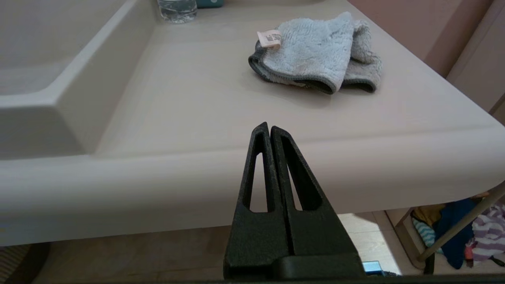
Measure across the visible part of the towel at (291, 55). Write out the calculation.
Real size ≈ 14.4 cm
Edge pixels: (248, 58), (371, 51)
Apparent size = √((371 - 248)² + (58 - 51)²) = 123 px
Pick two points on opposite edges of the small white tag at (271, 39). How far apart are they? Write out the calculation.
Real size ≈ 2.4 cm
Edge pixels: (259, 39), (281, 39)
Apparent size = 281 - 259 = 22 px
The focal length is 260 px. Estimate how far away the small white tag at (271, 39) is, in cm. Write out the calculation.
Distance from the camera = focal length · real size / apparent size = 260 · 2.4 / 22 = 28.4 cm
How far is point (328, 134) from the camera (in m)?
0.233
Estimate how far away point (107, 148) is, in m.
0.224
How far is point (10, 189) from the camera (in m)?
0.193
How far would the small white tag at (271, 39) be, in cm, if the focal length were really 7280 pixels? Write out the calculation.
Distance from the camera = focal length · real size / apparent size = 7280 · 2.4 / 22 = 794.2 cm
